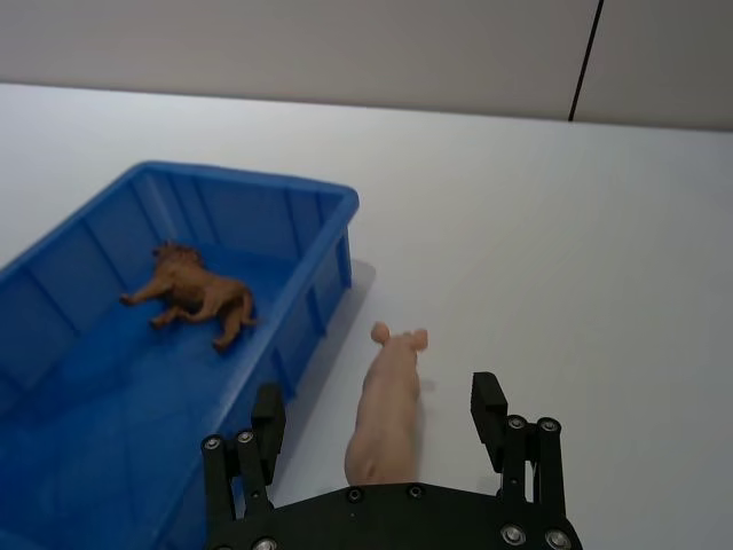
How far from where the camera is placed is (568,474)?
22.6 cm

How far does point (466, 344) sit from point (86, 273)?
0.258 m

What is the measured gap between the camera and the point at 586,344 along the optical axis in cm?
28.2

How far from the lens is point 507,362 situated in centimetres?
27.7

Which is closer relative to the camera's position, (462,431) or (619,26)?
(462,431)

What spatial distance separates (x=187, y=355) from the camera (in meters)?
0.294

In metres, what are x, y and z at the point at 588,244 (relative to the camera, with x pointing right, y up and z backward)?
(0.173, 0.024, -0.347)

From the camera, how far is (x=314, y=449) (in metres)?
0.245

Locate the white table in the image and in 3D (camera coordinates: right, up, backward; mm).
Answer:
(573, 229), at (168, 37, -361)

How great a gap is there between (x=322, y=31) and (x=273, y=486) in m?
0.472

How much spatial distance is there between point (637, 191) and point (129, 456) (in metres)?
0.431

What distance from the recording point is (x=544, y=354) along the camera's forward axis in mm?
279

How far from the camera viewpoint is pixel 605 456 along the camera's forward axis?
232mm

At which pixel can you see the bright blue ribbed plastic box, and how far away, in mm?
(333, 245), 266 mm

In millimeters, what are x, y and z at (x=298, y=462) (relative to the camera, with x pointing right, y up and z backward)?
(-35, -100, -240)

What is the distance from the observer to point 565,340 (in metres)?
0.285

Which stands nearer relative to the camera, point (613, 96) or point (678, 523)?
point (678, 523)

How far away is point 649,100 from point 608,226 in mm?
198

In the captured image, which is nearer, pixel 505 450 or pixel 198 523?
pixel 505 450
